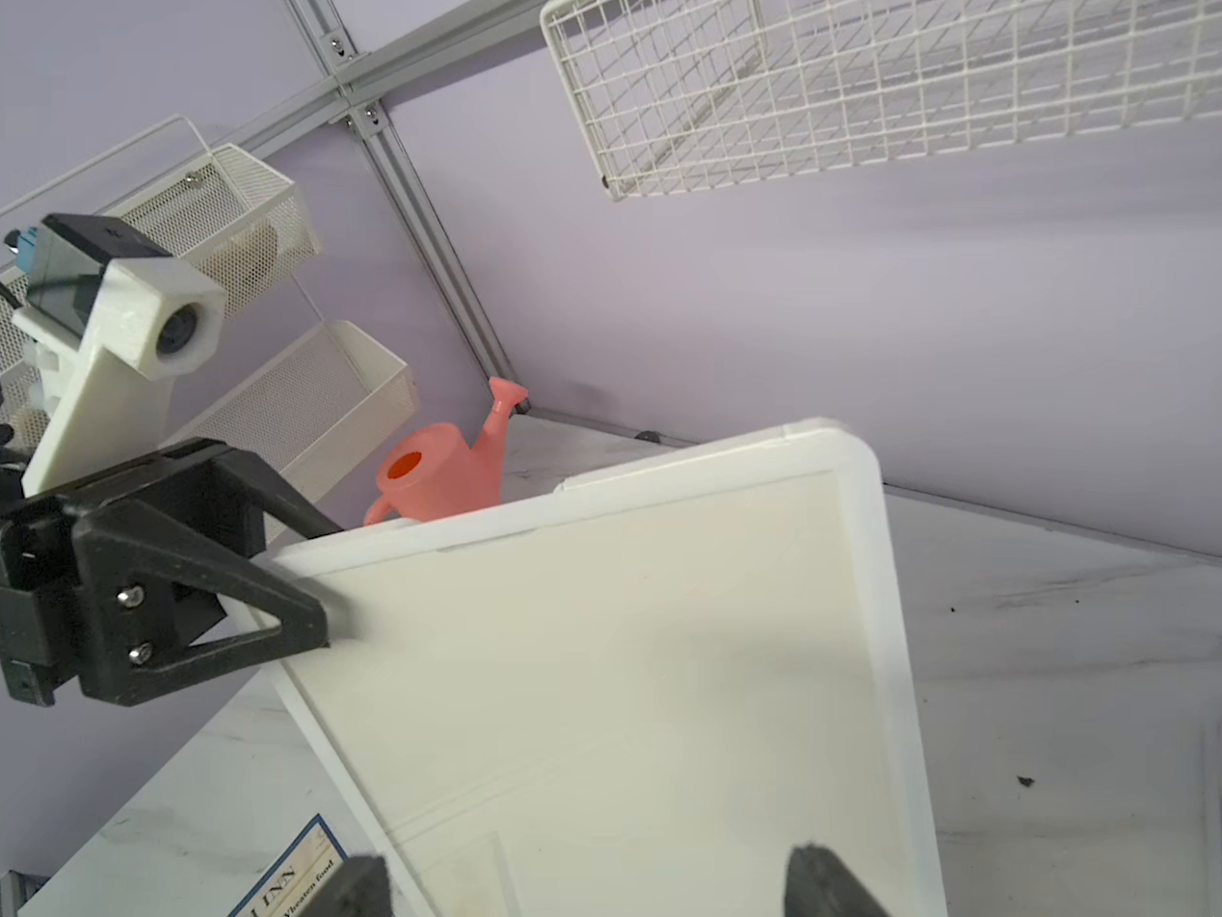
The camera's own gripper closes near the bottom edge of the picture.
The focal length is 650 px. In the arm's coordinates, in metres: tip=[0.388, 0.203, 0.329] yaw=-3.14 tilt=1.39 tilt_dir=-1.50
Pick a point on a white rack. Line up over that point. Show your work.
White rack: at (741, 66)
Where the gripper would land: below the picture
Error right in the picture ≈ 0.103 m
Error up in the picture ≈ 0.390 m
Picture right, in the arm's axes = (cos(yaw), sin(yaw)) = (cos(-3.14), sin(-3.14)) = (-1.000, -0.002)
Picture up, in the arm's axes = (-sin(yaw), cos(yaw)) = (0.002, -1.000)
Move = error right × picture right + error up × picture up = 0.103 × (-1.000, -0.002) + 0.390 × (0.002, -1.000) = (-0.102, -0.390) m
New position = tip + move = (0.388, 0.203) + (-0.102, -0.390) = (0.286, -0.187) m
Distance to move = √((-0.102)² + (-0.390)²) = 0.403 m
Lined up before moving (within 0.02 m)? 0.403 ≥ 0.02, so no
